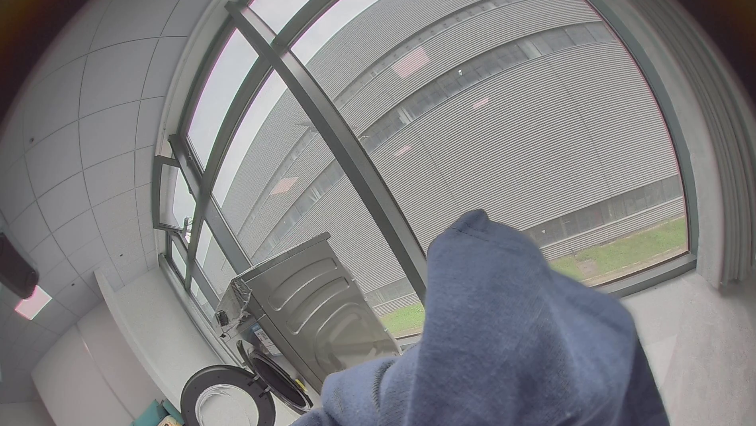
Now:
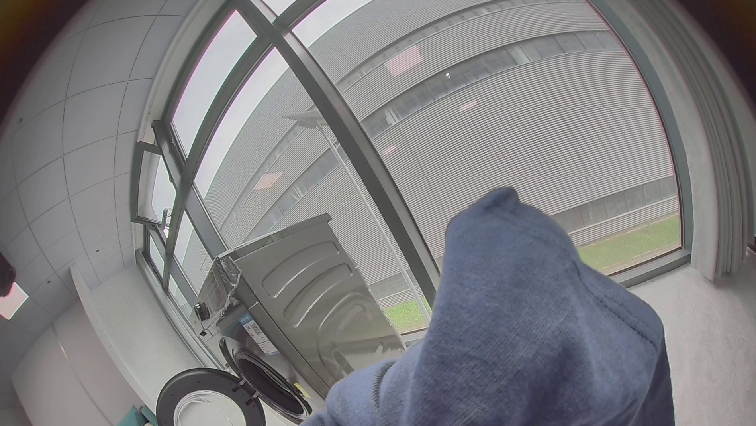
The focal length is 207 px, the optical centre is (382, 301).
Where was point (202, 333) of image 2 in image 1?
[222, 335]
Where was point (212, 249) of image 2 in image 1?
[231, 256]
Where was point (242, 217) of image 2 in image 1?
[258, 226]
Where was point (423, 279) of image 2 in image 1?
[418, 286]
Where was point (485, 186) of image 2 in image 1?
[479, 196]
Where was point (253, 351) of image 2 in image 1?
[264, 352]
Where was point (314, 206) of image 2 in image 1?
[322, 217]
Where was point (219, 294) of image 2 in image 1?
[235, 308]
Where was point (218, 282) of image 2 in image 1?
[234, 298]
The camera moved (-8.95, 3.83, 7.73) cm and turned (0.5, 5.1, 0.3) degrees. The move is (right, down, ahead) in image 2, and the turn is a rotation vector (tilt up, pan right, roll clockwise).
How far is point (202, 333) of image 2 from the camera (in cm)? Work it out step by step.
In image 1: (222, 335)
Lens distortion: too large to triangulate
Estimated depth ≈ 60.8 cm
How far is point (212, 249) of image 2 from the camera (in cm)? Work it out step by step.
In image 1: (231, 256)
Lens distortion: too large to triangulate
Estimated depth ≈ 140.5 cm
